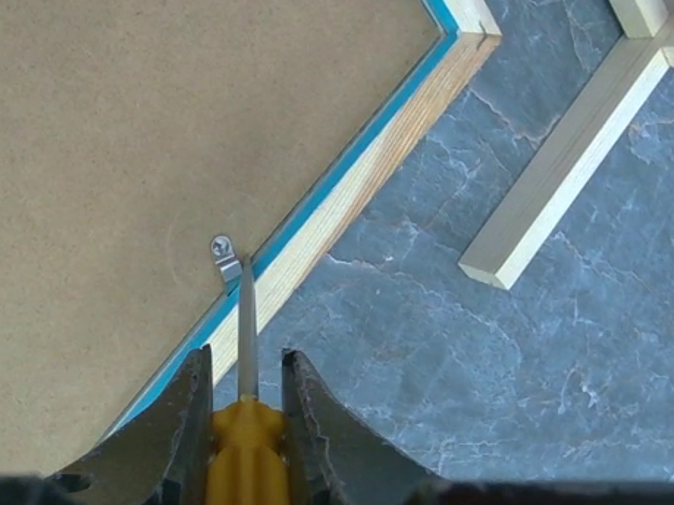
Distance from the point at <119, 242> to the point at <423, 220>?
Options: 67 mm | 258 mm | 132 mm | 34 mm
132 mm
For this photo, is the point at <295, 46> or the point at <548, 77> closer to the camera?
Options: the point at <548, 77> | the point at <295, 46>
the point at <295, 46>
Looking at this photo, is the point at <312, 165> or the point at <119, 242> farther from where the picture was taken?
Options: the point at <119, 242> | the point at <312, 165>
the point at <312, 165>
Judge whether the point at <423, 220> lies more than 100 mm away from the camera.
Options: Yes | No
Yes
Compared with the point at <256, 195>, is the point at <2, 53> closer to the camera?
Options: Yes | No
Yes
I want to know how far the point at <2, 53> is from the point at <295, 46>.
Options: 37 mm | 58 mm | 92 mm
92 mm
